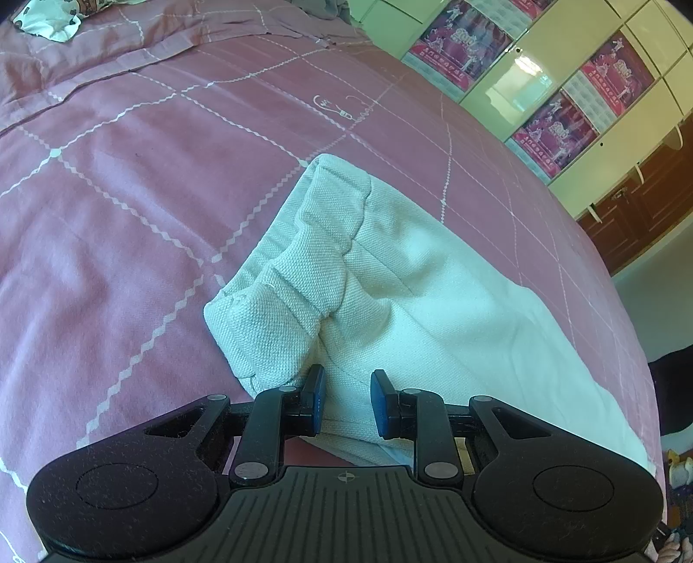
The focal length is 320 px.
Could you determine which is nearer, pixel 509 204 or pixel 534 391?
pixel 534 391

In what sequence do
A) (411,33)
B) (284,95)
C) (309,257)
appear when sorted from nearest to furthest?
(309,257) < (284,95) < (411,33)

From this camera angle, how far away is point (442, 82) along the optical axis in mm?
1427

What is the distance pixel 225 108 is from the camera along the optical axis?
263 mm

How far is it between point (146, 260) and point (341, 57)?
2.040 feet

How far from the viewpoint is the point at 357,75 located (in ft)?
1.661

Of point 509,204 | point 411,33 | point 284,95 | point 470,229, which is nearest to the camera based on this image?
point 284,95

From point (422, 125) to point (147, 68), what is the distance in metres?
0.452

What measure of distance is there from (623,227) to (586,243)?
6.182 ft

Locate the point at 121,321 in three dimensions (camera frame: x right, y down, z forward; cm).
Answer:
(-10.2, 0.7, 12.6)

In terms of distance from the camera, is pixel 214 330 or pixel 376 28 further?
pixel 376 28

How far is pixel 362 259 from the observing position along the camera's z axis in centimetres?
19.5

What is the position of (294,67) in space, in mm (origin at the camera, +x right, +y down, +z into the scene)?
(-75, -359, 401)

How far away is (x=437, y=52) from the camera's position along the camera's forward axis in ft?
4.282

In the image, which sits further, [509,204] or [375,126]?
[509,204]

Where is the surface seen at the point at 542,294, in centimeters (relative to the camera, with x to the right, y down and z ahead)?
(30.4, -1.7, 44.0)

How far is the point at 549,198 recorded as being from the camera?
1022mm

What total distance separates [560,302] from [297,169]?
47.7 centimetres

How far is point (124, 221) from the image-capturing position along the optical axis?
0.152m

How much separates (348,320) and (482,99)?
1867mm

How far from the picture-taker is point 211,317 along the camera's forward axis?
0.476 ft

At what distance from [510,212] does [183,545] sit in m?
0.631

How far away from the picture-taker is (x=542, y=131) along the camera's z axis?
145.5 cm
